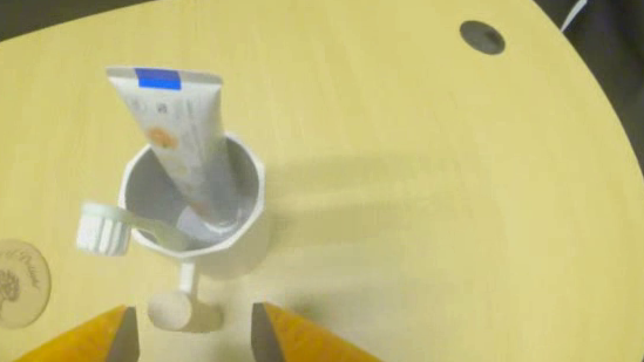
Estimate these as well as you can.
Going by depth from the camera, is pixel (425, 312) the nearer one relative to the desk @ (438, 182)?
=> Yep.
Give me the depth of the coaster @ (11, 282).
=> 0.231 m.
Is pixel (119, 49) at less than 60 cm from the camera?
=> Yep.
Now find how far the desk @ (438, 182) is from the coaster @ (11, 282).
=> 0.376 m.
